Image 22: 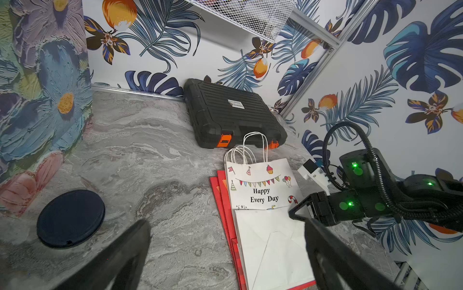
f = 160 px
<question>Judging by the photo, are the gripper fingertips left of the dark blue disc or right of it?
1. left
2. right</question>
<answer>2. right</answer>
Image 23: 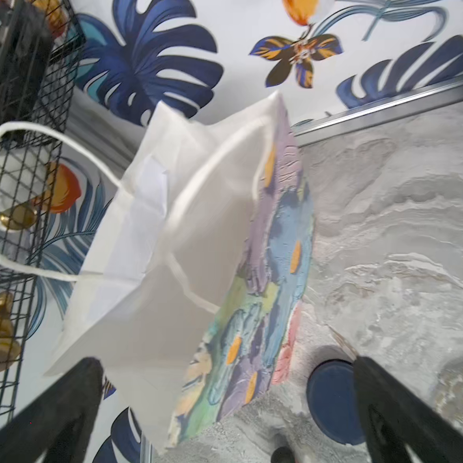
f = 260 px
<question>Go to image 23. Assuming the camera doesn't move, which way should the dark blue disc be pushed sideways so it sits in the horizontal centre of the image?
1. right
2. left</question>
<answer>2. left</answer>
